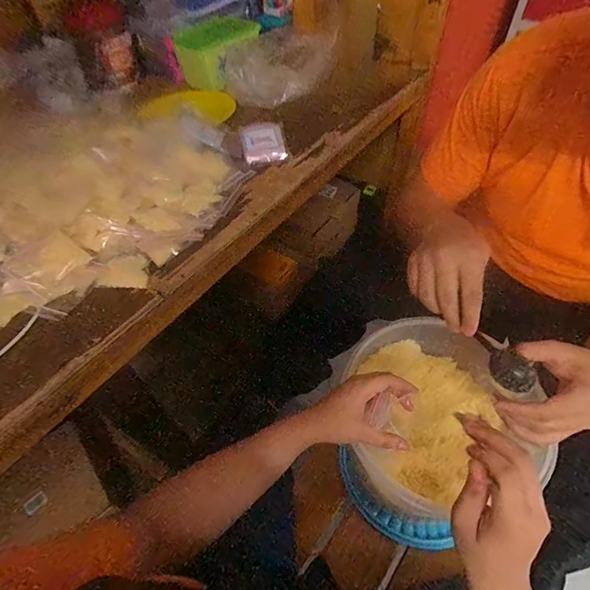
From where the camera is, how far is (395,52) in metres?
0.941

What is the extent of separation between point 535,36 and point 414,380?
0.514 meters

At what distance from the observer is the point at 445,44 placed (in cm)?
158.1

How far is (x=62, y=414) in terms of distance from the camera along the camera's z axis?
0.436 m

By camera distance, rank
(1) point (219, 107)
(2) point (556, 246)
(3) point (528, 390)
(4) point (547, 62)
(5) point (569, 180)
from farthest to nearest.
(1) point (219, 107)
(2) point (556, 246)
(5) point (569, 180)
(4) point (547, 62)
(3) point (528, 390)

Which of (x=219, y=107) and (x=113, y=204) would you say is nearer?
(x=113, y=204)

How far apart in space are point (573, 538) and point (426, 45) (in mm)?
1077

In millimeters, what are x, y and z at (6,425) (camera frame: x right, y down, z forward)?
(-308, 139, 385)

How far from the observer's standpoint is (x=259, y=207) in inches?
23.44

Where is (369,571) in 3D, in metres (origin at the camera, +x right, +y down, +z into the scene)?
(0.119, 0.442, 0.577)

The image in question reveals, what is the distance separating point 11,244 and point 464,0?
1.847 m

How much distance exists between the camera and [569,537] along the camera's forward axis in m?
0.613

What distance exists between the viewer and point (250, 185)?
2.055 feet

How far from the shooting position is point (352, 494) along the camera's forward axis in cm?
63.7

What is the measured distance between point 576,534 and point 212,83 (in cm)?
121.8

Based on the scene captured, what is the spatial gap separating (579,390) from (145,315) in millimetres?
513

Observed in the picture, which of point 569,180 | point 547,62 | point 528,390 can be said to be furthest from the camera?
point 569,180

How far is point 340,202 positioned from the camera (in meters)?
1.170

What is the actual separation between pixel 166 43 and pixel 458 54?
133.1 cm

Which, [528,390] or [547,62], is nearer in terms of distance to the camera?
[528,390]

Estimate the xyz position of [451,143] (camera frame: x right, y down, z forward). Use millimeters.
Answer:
(268, -259, 619)

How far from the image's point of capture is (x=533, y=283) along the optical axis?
676mm

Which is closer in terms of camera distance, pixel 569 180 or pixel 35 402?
pixel 35 402
